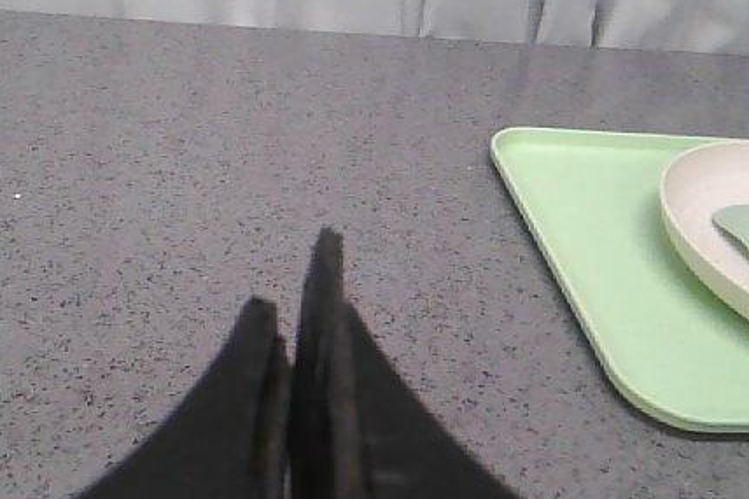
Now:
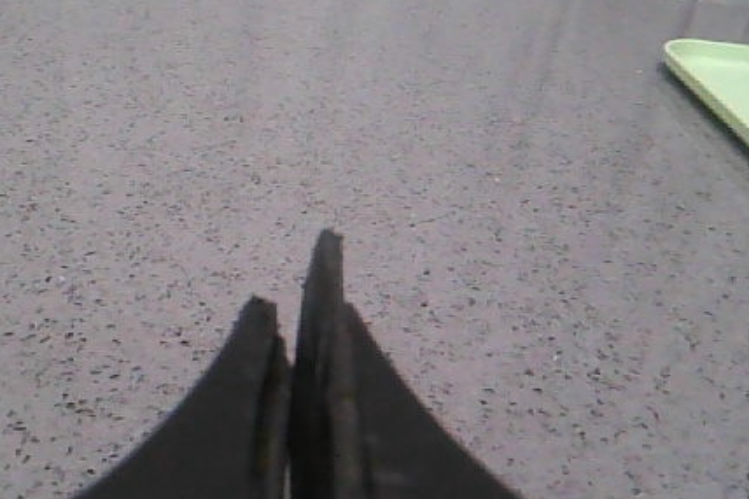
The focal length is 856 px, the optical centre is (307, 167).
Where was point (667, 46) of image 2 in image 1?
[493, 139]
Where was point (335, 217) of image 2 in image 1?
hidden
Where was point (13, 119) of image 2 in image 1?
out of view
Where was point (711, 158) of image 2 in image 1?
[521, 294]
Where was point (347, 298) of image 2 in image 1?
out of view
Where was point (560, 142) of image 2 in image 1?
[386, 291]
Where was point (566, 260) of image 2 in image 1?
hidden
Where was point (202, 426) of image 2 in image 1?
on the gripper
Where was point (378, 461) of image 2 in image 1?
on the gripper
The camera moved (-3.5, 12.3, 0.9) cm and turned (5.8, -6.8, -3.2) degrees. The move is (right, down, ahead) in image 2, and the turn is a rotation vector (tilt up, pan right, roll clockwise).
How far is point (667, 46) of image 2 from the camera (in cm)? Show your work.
Same point in image 1: (493, 139)
Lens distortion: small
Corrected for the turn = (493, 139) rotated by (-5.8, 6.8, 3.2) degrees = (602, 240)
Shift in y = 240 - 46 = 194 px
Pixels from centre = 240 - 167 = 73 px
Depth = (focal length · move down - pixels from centre · move ahead) / shift = (856 · 12.3 - 73 · 0.9) / 194 = (10528.8 - 65.7) / 194 = 10463.1 / 194 = 53.9 cm
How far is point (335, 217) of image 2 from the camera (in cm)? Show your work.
Same point in image 1: hidden, so can't triangulate
Estimated depth ≈ 32.3 cm
